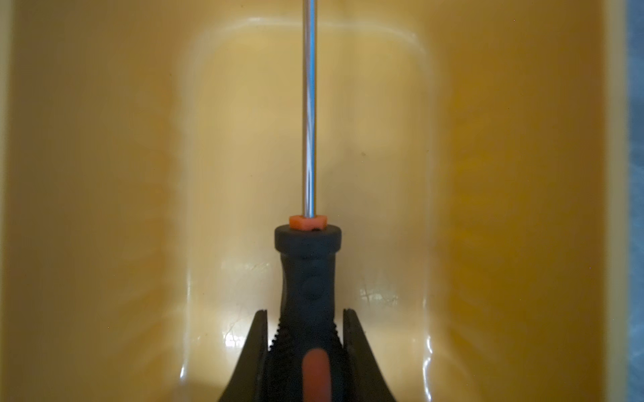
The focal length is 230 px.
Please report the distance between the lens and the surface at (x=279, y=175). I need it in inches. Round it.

5

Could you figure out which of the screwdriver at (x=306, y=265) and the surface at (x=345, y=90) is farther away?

surface at (x=345, y=90)

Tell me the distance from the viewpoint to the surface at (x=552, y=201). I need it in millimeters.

70

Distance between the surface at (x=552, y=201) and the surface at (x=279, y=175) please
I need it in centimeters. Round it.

11

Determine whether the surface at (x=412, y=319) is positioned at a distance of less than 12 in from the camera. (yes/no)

Yes.

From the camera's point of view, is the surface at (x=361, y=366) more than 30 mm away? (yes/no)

Yes.

